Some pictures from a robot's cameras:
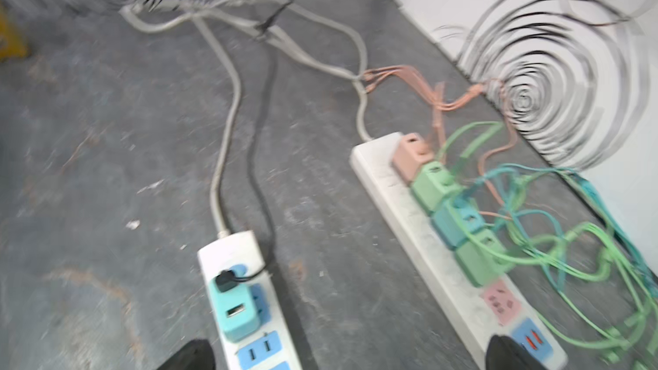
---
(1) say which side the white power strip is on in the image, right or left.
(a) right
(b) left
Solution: a
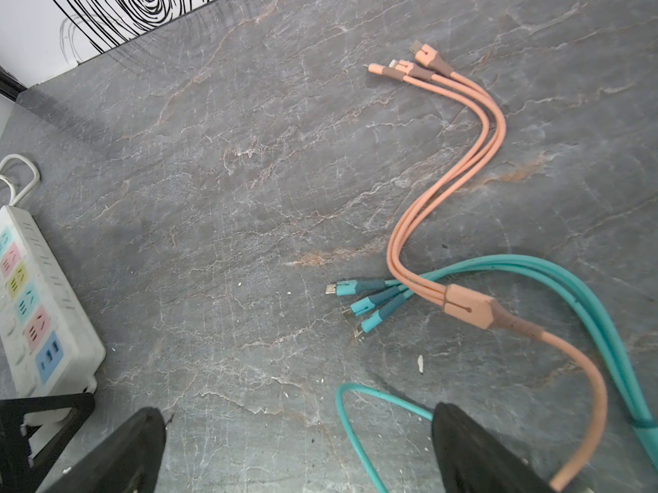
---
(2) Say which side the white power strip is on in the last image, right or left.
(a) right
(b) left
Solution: b
